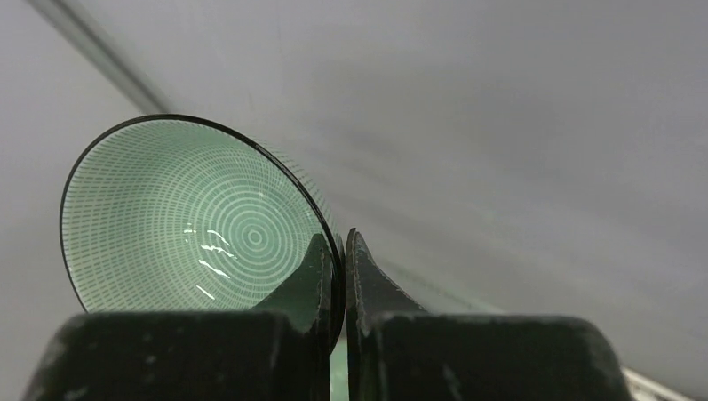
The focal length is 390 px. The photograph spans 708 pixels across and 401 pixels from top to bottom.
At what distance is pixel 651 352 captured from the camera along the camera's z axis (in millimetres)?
364

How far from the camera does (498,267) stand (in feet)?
1.262

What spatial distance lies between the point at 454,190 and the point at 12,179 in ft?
1.553

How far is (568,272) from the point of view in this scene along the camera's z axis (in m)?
0.319

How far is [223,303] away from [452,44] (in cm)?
16.0

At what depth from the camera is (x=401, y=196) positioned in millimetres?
361

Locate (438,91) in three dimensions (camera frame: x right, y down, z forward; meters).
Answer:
(0.047, -0.061, 0.214)

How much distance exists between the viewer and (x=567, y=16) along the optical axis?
14.4cm

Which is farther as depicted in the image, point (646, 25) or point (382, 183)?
point (382, 183)

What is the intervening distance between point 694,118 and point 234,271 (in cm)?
19.9

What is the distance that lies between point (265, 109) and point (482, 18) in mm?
237

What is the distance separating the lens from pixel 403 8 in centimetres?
17.8

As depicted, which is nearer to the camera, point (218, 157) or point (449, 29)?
point (218, 157)

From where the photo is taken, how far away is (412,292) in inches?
20.82

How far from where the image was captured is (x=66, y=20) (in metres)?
0.392

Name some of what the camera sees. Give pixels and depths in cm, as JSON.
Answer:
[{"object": "ringed green bowl", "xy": [192, 223], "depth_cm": 16.7}]

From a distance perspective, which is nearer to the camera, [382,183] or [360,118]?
[360,118]

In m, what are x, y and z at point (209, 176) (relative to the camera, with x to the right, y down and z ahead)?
(-0.060, -0.010, 0.157)
